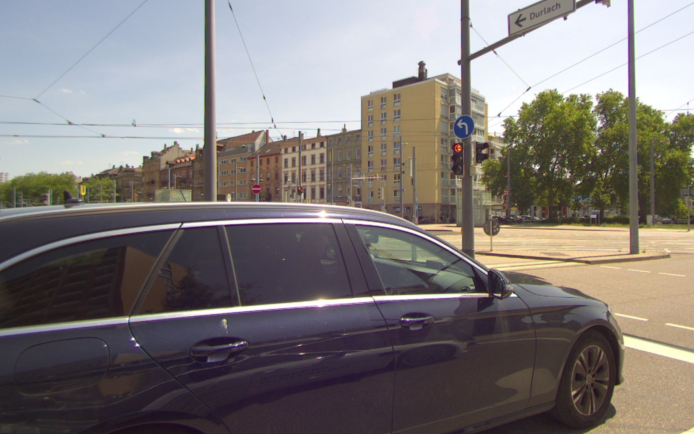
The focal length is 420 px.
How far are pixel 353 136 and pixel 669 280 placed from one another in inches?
2852

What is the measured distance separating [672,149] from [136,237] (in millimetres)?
77350

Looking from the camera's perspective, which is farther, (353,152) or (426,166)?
(353,152)

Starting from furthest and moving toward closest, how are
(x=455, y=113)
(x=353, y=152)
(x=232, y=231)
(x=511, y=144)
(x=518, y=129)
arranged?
(x=353, y=152) → (x=518, y=129) → (x=511, y=144) → (x=455, y=113) → (x=232, y=231)

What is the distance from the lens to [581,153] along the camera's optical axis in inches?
2404

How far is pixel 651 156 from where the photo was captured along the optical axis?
60.2 meters

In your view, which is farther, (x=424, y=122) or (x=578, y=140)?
(x=424, y=122)

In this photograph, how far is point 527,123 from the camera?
234 feet

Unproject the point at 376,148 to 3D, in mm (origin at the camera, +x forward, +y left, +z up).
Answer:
(75793, -5323, 11965)

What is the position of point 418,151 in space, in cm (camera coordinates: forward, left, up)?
(6989, -1196, 1047)

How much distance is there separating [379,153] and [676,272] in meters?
66.3

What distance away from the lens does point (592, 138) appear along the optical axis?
6653 cm

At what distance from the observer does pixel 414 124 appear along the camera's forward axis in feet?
231

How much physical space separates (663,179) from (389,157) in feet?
135

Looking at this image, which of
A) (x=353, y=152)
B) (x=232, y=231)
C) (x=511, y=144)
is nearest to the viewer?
(x=232, y=231)

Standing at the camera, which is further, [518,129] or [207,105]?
[518,129]

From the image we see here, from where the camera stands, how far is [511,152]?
66.9m

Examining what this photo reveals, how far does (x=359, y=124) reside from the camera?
257 ft

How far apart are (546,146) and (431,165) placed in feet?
55.2

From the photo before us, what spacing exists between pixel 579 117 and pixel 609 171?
11.8m

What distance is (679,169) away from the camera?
63024 millimetres

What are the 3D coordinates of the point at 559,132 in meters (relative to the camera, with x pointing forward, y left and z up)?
(59.69, -29.99, 11.50)

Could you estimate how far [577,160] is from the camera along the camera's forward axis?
202 ft
